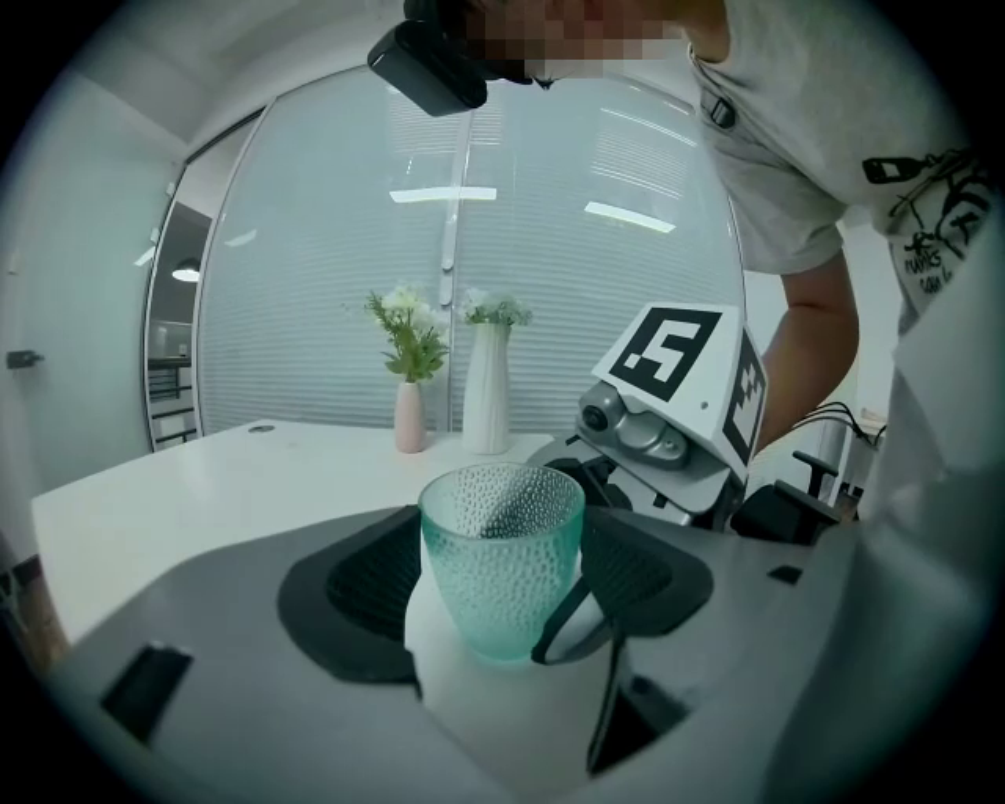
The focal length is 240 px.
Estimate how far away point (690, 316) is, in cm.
11.0
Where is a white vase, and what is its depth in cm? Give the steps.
Location: (487, 391)
Endpoints: (465, 388), (508, 388)
Apparent span = 508 − 465 = 43 px
Physical span ≈ 7.7 cm
Depth = focal length × physical span / apparent span = 240 × 7.7 / 43 = 43.0 cm
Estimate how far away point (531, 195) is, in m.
0.565
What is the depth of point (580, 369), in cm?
63.7
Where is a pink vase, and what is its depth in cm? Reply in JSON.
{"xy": [410, 420], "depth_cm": 40.6}
